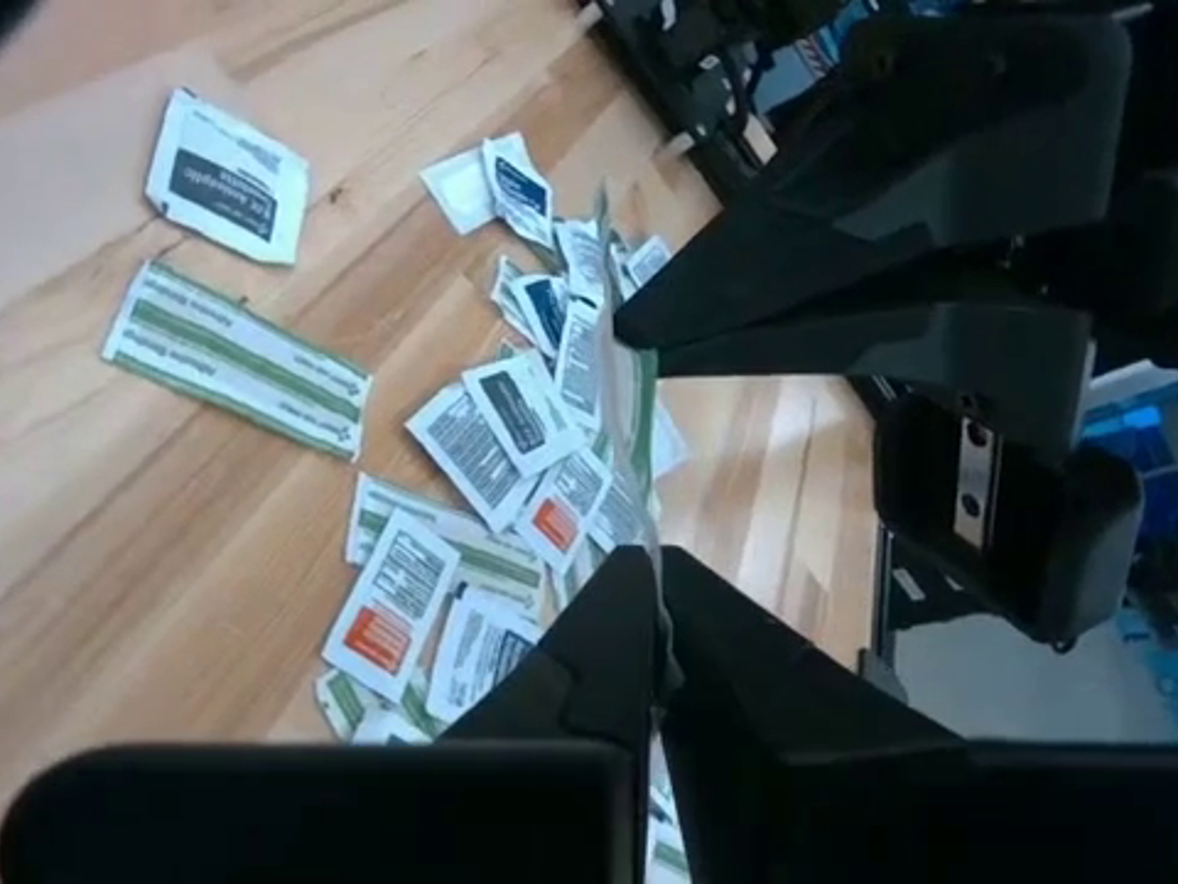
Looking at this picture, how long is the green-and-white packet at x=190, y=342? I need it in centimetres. ~8.2 cm
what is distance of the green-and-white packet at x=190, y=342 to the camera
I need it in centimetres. ~25.1 cm
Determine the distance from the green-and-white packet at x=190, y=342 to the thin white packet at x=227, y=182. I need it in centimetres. ~6.7 cm
